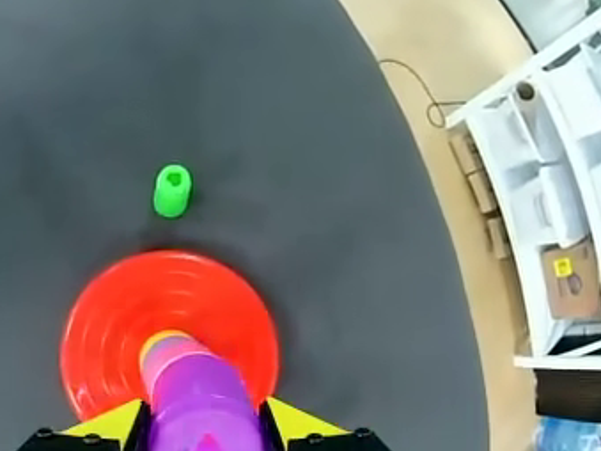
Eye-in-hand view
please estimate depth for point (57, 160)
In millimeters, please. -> 268
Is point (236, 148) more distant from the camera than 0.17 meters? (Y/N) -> Y
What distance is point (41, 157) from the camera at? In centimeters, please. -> 26.3
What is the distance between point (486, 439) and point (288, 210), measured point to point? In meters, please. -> 0.382
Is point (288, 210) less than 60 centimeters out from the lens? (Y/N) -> Y
